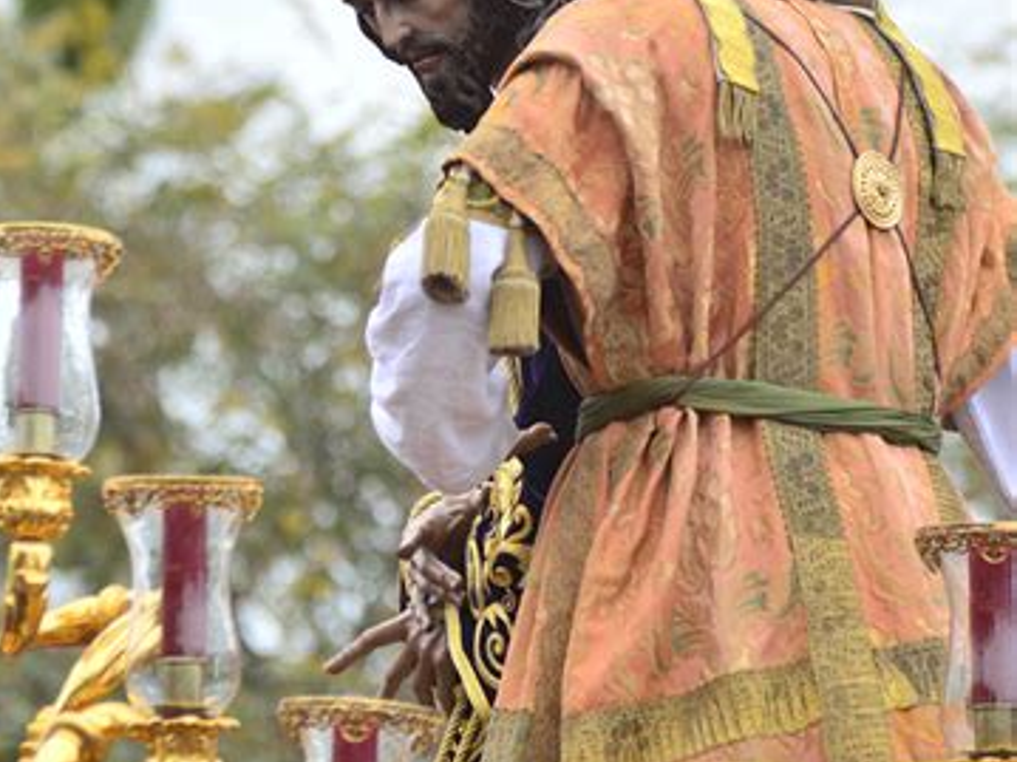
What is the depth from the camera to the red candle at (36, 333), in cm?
1264.1
